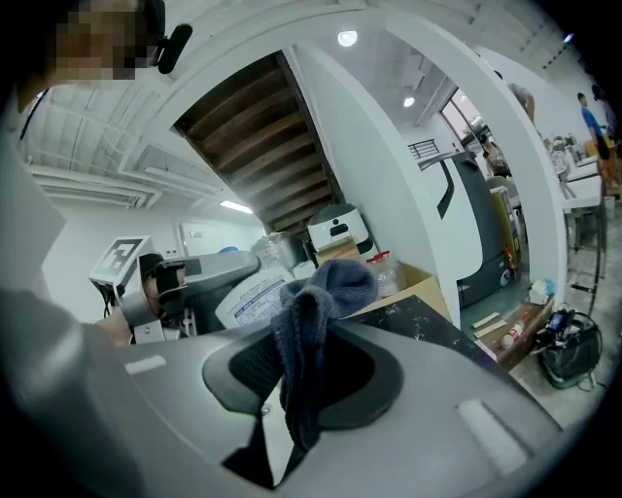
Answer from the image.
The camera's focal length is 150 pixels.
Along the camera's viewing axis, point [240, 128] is 1.23 m out.
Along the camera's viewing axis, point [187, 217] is 2.22 m out.
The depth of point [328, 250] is 1.08 m.
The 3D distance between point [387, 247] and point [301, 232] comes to 1.64 m.
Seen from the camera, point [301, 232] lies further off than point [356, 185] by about 1.23 m.
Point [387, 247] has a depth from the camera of 1.11 m.
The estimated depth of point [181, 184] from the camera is 1.64 m.
